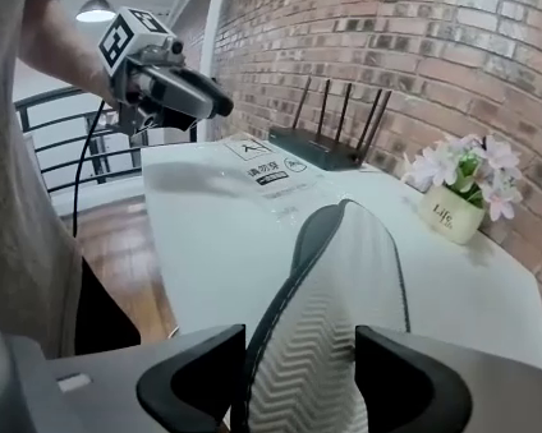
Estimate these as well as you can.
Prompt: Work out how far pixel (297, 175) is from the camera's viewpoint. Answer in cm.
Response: about 38.5 cm

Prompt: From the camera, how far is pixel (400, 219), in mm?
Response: about 300 mm

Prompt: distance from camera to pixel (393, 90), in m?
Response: about 0.451 m

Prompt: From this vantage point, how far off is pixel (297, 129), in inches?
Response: about 24.0 in

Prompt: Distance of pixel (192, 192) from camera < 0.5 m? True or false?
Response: true

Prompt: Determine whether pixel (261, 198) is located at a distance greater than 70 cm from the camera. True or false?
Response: false

